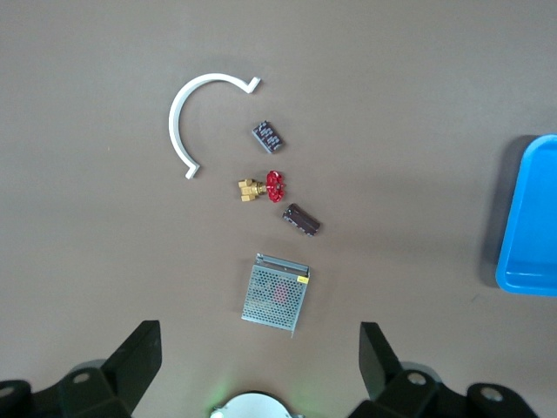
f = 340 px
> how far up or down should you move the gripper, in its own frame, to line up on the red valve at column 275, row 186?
7.0cm up
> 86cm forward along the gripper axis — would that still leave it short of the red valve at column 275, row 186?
No
